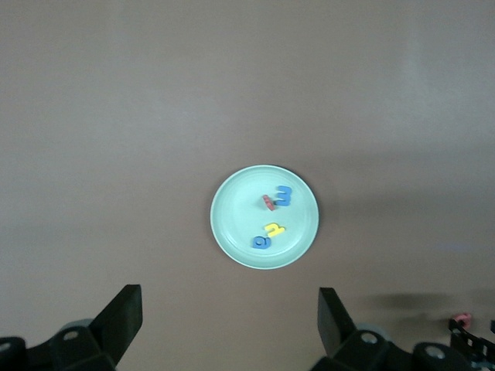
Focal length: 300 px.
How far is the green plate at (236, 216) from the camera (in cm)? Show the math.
True size ≈ 20.3 cm
Edges: (209, 217), (319, 217)
Size in pixels = 319 − 209 = 110 px
Depth = focal length × true size ÷ size in pixels = 300 × 20.3 ÷ 110 = 55.4 cm
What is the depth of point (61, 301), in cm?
63.6
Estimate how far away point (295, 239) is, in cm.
57.9
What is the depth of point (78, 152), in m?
0.581
